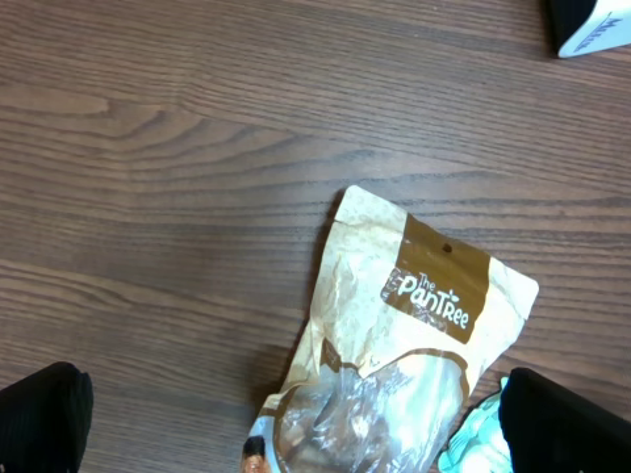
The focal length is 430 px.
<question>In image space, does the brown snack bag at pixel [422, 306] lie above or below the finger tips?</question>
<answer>The brown snack bag at pixel [422, 306] appears above the finger tips in the photo.</answer>
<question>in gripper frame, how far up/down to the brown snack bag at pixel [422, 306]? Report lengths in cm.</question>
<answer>Move 8.0 cm down.</answer>
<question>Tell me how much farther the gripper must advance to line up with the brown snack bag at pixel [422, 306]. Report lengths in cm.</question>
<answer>14.4 cm along the approach axis.</answer>
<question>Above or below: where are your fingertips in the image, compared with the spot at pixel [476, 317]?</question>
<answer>The fingertips appear below the spot at pixel [476, 317] in the image.</answer>
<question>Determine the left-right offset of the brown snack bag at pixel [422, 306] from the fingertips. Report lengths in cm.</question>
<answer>I'd say 8.2 cm to the right.</answer>
